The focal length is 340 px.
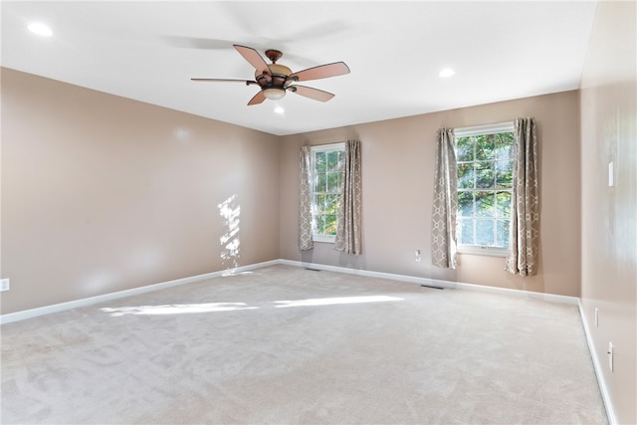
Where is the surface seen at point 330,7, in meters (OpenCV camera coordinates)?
(0.09, -1.42, 2.38)

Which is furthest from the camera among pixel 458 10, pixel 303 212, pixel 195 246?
pixel 303 212

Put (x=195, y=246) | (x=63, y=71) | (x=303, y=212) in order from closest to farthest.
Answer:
(x=63, y=71)
(x=195, y=246)
(x=303, y=212)

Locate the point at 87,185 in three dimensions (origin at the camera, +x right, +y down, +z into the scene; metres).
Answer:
(-2.70, -0.31, 4.01)

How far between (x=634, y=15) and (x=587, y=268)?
2523 millimetres

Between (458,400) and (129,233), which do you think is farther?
(129,233)

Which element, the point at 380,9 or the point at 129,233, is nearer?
the point at 380,9

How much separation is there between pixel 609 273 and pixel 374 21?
7.44 feet

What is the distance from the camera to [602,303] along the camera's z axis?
2273mm

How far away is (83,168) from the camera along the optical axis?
3975 millimetres

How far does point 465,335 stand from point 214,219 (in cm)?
399

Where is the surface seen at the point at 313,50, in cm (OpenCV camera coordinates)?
(-5, -143, 302)

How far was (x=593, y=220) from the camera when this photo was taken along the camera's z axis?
9.01 ft

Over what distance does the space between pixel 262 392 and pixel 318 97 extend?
8.58ft

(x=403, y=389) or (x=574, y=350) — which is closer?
(x=403, y=389)

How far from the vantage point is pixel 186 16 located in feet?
8.16

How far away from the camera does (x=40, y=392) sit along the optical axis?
2141 mm

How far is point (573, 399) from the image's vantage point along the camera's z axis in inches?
81.5

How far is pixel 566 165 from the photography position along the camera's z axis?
160 inches

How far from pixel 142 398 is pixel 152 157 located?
11.2ft

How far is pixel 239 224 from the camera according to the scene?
19.5 feet

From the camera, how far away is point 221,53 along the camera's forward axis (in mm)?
3080

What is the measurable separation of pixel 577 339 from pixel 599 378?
82 cm
